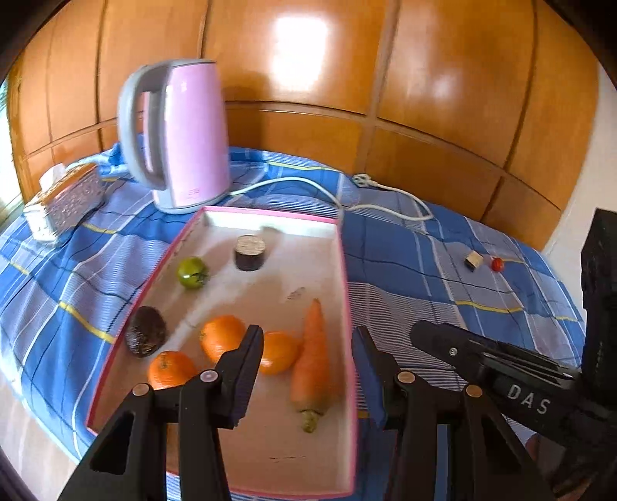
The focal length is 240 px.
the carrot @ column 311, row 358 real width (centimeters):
2.7
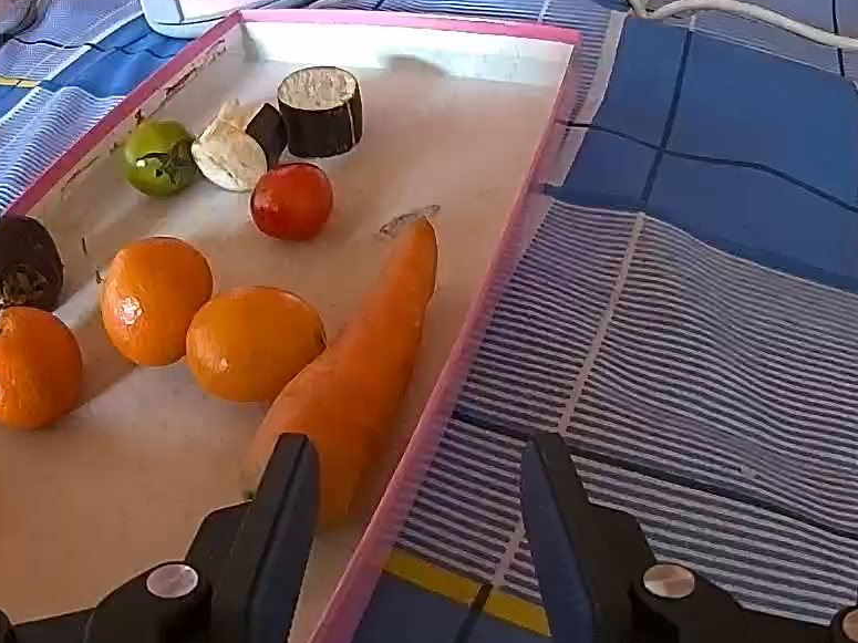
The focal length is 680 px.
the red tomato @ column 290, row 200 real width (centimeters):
3.0
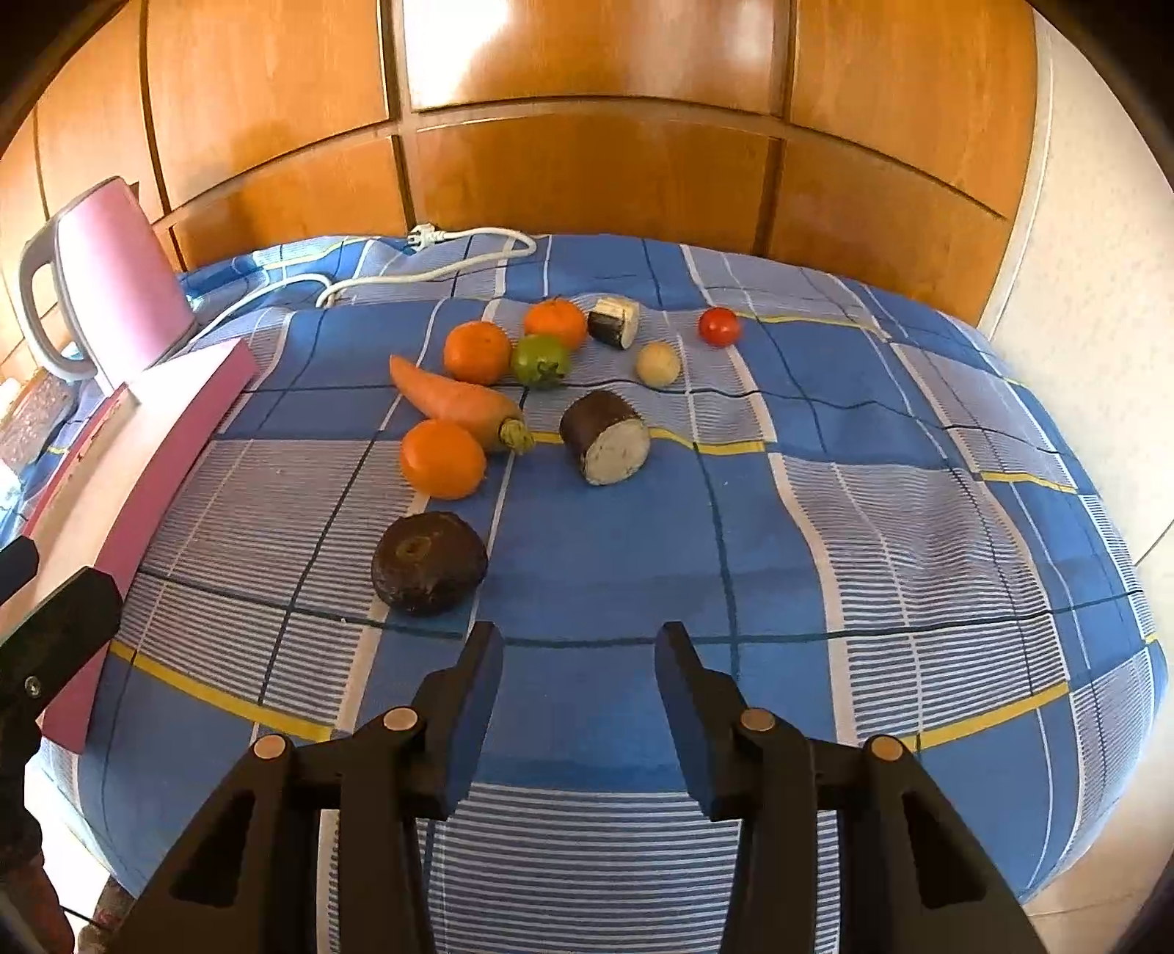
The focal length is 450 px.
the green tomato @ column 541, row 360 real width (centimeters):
3.3
